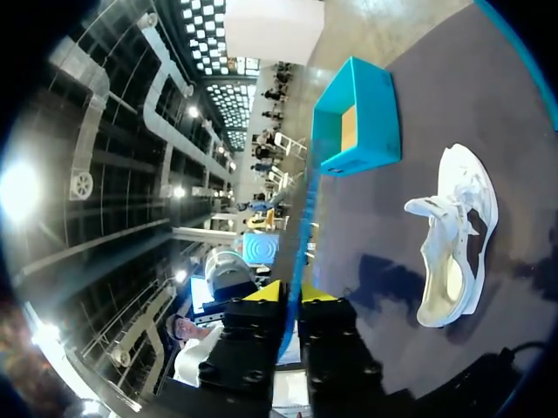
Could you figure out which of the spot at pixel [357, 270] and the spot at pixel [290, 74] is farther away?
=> spot at pixel [290, 74]
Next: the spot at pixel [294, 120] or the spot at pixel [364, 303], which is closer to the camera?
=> spot at pixel [364, 303]
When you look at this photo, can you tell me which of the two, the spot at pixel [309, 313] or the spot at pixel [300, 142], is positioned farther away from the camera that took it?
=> spot at pixel [300, 142]
